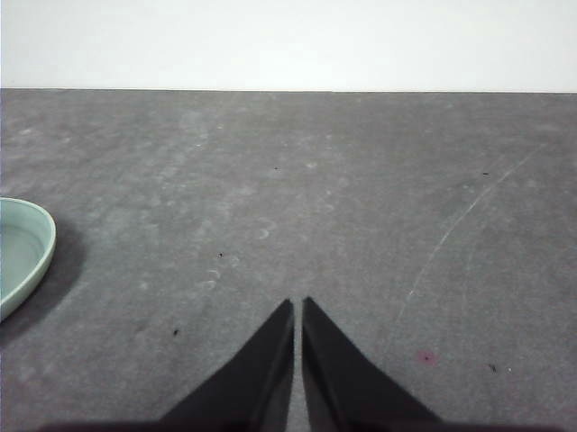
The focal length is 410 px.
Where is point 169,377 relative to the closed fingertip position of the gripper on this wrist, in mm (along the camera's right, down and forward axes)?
(-75, 66, 117)

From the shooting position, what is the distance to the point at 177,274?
0.315m

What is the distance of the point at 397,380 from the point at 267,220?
0.613 feet

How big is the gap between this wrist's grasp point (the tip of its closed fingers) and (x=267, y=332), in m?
0.026

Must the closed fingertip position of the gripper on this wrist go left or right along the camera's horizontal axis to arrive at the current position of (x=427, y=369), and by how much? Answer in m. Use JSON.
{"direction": "right", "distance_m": 0.077}

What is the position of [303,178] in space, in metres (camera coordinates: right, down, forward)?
(0.008, -0.039, 0.440)

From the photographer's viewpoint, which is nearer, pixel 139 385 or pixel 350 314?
pixel 139 385

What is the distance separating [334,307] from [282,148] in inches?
10.72

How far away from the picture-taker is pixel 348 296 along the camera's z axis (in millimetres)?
291

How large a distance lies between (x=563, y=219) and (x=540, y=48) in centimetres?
37.7

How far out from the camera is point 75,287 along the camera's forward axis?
30.5 cm

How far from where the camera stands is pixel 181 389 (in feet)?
0.765

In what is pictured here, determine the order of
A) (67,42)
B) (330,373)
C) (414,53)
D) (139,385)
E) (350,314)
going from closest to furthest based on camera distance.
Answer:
(330,373) < (139,385) < (350,314) < (414,53) < (67,42)

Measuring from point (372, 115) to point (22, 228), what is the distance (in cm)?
45.1

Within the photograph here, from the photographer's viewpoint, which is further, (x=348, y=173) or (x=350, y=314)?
(x=348, y=173)

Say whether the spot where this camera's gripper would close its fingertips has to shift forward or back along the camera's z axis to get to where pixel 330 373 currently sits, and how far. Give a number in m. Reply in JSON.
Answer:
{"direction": "back", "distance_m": 0.043}

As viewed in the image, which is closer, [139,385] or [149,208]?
[139,385]

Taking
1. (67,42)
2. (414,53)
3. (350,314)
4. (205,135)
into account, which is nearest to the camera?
(350,314)

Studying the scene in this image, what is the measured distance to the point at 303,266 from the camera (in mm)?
320

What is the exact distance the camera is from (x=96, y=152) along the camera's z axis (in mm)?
510

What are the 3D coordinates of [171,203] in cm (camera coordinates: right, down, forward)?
(-12.3, -1.1, 40.4)

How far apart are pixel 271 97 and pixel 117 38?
0.267m

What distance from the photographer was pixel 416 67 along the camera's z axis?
64.6 centimetres

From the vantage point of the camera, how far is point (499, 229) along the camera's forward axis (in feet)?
1.161

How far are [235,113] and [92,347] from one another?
1.410 feet

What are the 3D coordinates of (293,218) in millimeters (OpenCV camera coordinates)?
(-2, 3, 377)

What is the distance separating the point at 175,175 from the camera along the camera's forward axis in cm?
45.4
